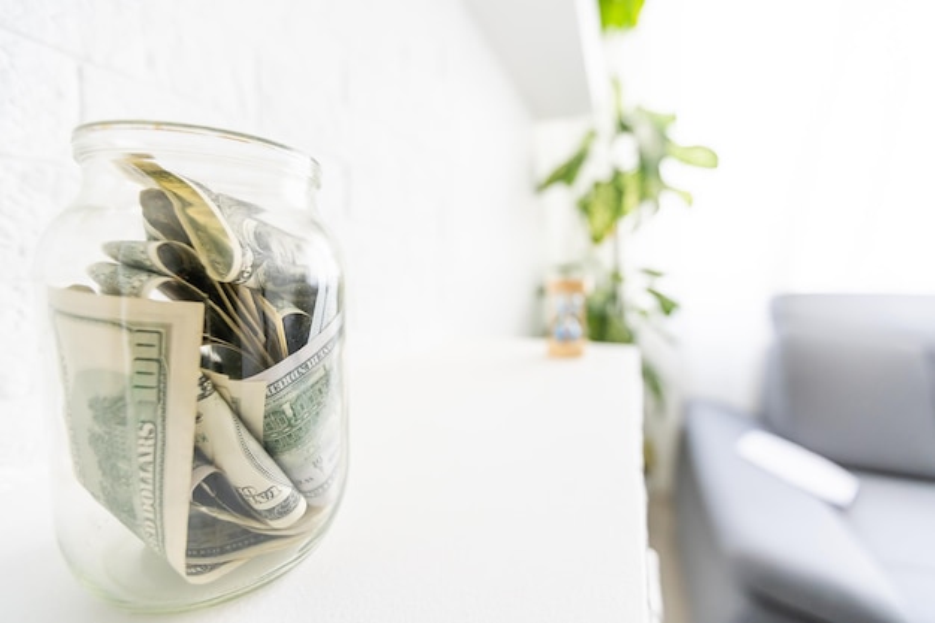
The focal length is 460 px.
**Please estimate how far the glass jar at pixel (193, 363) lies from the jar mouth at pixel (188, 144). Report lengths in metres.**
0.088m.

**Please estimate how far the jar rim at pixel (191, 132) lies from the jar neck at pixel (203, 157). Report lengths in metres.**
0.010m.

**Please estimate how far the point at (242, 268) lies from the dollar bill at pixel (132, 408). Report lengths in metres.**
0.059m.

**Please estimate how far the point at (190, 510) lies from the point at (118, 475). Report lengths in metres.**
0.028m.

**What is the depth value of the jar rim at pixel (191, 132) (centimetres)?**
17.5cm.

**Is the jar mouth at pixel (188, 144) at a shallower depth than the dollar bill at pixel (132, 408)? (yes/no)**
No.

